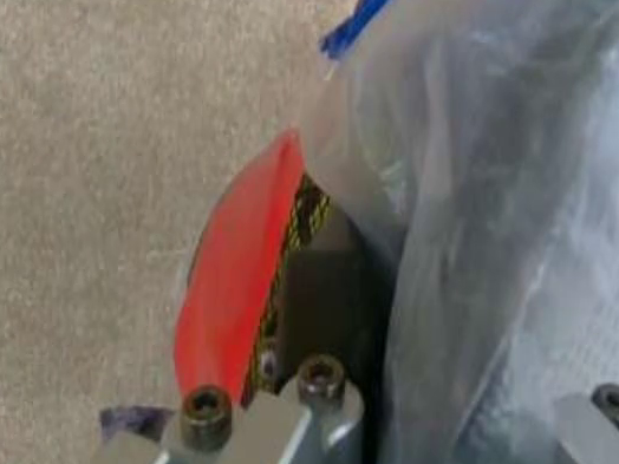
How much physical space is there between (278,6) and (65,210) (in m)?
0.214

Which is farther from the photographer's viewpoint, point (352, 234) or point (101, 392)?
point (101, 392)

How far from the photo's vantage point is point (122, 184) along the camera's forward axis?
425mm

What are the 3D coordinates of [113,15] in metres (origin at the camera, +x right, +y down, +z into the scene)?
(-0.145, -0.120, 0.430)

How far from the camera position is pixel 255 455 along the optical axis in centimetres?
8.0

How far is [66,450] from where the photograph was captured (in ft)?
1.303

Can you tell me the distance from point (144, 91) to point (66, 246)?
0.103m

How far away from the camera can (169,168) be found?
0.441m

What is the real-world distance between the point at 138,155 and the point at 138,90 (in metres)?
0.037

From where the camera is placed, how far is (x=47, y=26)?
16.08 inches

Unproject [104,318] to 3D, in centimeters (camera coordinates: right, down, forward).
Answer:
(-14.7, 4.7, 41.4)

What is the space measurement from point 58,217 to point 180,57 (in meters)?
0.129

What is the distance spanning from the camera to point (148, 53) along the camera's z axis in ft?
1.442

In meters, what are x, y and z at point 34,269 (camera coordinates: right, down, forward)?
(-0.189, 0.020, 0.397)

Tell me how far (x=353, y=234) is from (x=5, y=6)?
0.371m

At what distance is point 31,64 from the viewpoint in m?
0.402

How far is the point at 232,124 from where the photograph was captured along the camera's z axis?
467 mm

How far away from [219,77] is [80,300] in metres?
0.167

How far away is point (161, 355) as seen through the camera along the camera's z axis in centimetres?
42.9
